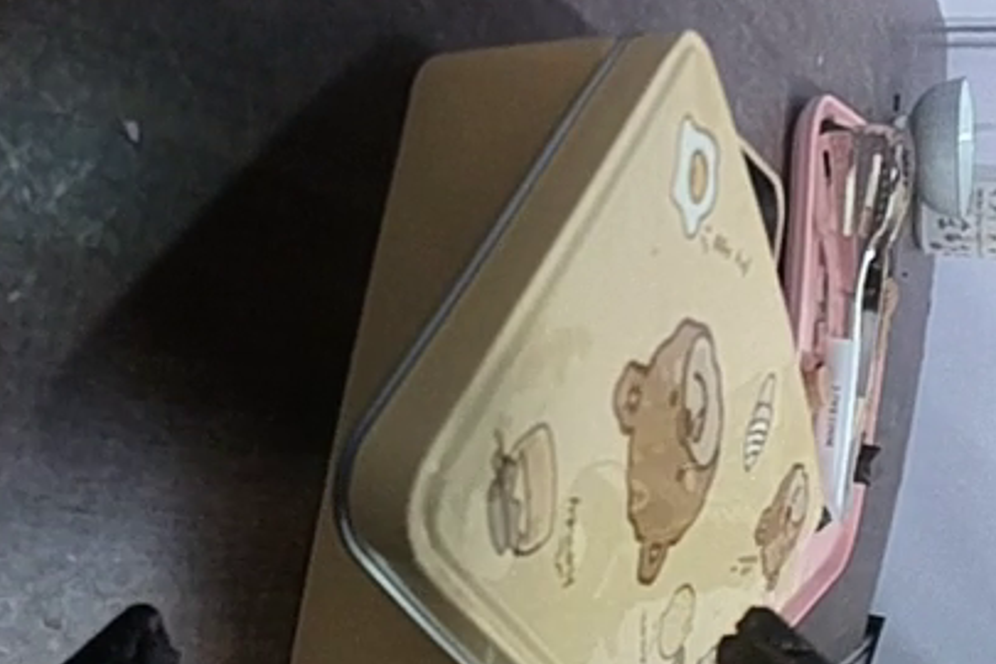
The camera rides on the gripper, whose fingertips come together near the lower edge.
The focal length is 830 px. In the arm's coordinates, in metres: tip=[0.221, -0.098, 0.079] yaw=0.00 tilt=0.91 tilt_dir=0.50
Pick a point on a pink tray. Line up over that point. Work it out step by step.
Pink tray: pixel (817, 202)
Where the gripper would land: (153, 504)
Offset right in the image ~ 0.365 m
Offset up in the image ~ 0.057 m
Image right, in the arm's axes = (cos(yaw), sin(yaw)) = (cos(0.00), sin(0.00)) = (1.000, 0.000)
Image up, in the arm's axes = (-sin(yaw), cos(yaw)) = (0.000, 1.000)
Move = offset right * image right + offset up * image up = 0.365 * (1.000, 0.000) + 0.057 * (0.000, 1.000) = (0.365, 0.057) m
Target = tip + move = (0.221, -0.098) + (0.365, 0.057) = (0.586, -0.041) m
Length of the move = sqrt(0.365**2 + 0.057**2) = 0.369 m
Lined up already (within 0.02 m)? 0.369 >= 0.02, so no
